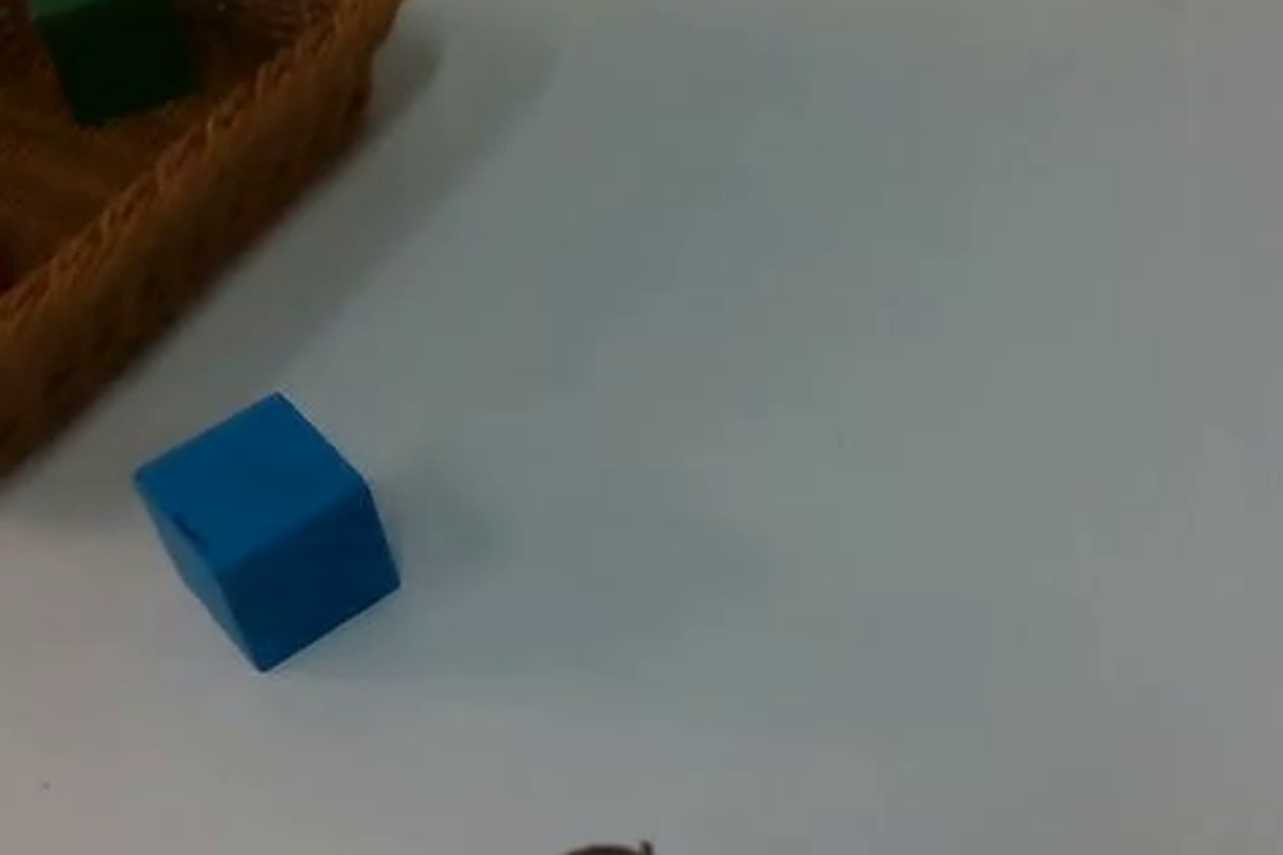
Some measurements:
**Report the depth value at the blue cube.**
I'd estimate 45.2 cm.

**Can you tell whether the blue cube is broader than 2.5 cm? Write 1 for yes and 0 for no.**
1

